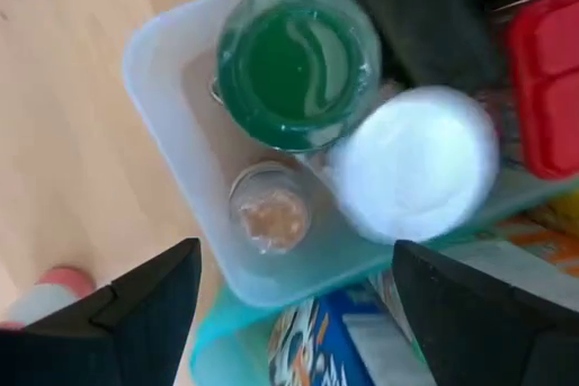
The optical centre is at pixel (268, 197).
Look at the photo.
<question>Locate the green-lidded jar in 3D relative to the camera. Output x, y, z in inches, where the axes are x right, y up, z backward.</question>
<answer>(0.3, 1.5, -3.8)</answer>
